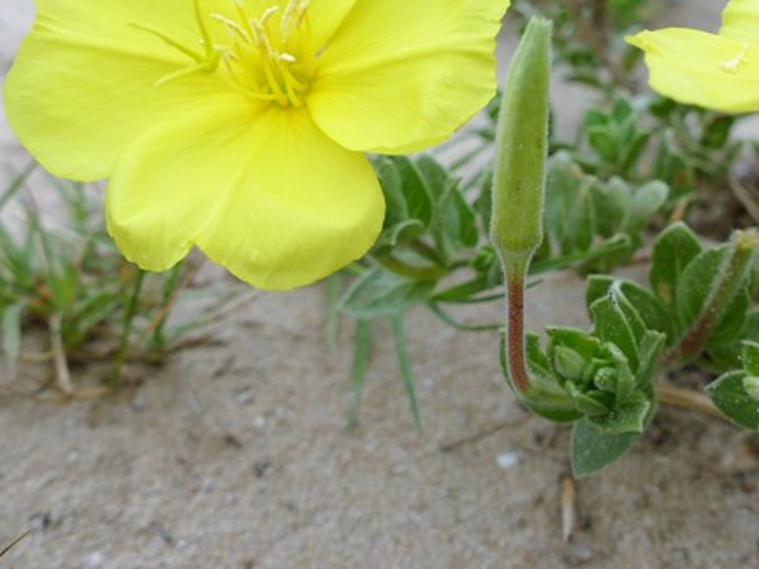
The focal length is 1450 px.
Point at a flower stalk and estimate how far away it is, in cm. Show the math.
Pixel: (522, 181)
Edges: (515, 389), (536, 18)
Size in the image = √((536 - 515)² + (389 - 18)²) = 372 px
True size ≈ 4.9 cm
Depth = focal length · true size / size in the image = 1450 · 4.9 / 372 = 19.1 cm
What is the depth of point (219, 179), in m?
0.211
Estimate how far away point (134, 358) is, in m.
0.270
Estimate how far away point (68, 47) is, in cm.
22.2
